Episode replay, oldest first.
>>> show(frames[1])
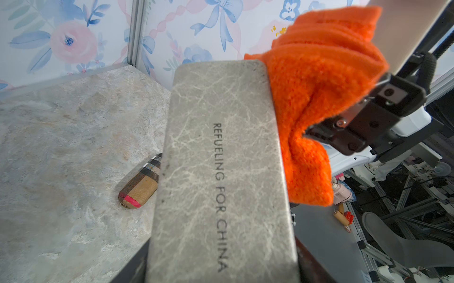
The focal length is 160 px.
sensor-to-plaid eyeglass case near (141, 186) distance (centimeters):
36
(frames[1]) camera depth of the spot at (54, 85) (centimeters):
46
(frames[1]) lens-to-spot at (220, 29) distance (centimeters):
60
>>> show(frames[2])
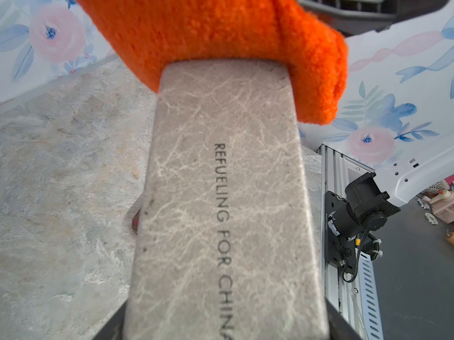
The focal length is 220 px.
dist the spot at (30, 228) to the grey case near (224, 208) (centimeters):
39
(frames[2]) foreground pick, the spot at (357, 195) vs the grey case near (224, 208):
grey case near (224, 208)
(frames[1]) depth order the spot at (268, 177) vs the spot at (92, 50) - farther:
spot at (92, 50)
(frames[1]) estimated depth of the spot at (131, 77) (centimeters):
65
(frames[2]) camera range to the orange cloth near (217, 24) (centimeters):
9
